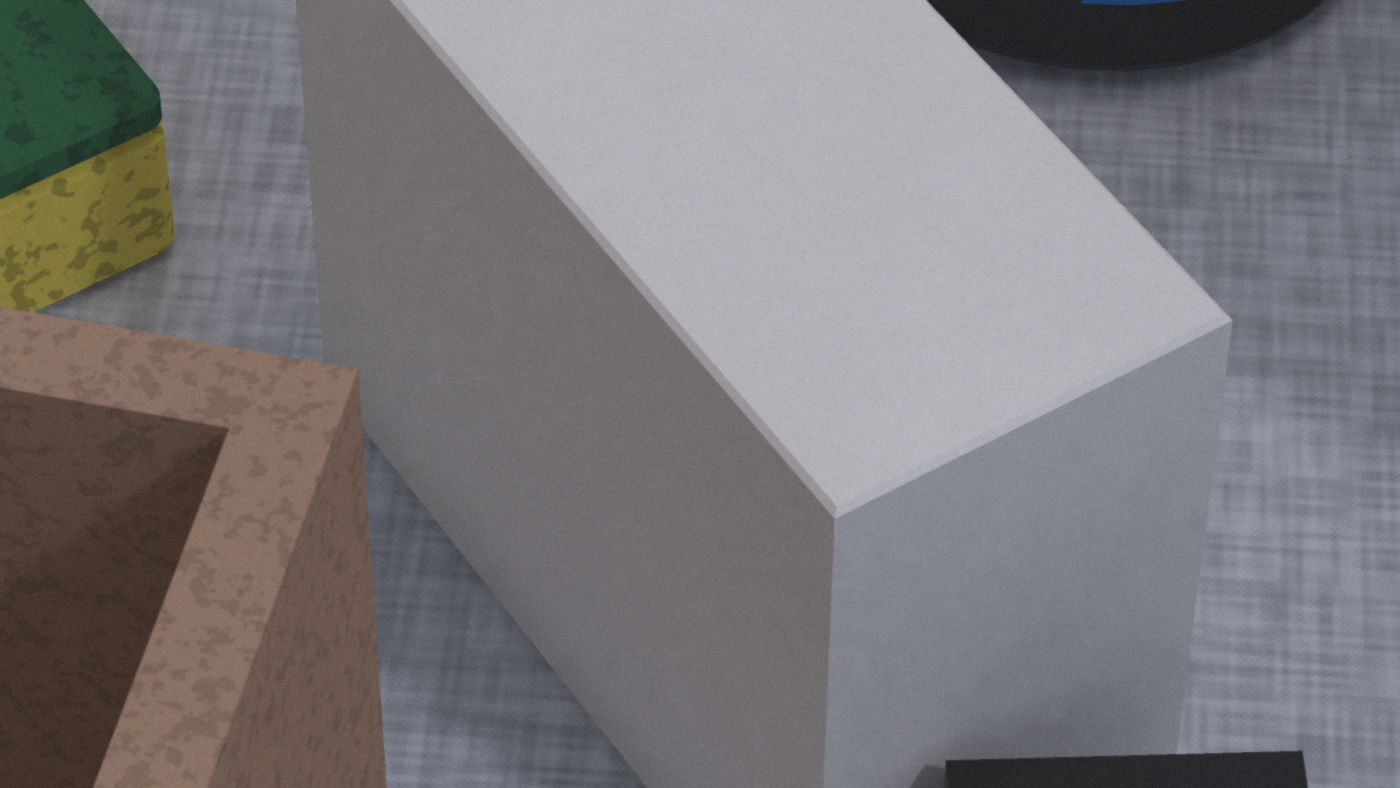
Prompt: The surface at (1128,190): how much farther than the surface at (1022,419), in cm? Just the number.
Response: 15.4

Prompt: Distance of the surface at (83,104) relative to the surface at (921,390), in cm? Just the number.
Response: 16.5

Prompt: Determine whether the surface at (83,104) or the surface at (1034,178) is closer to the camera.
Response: surface at (1034,178)

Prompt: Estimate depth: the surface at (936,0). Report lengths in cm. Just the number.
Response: 72.1

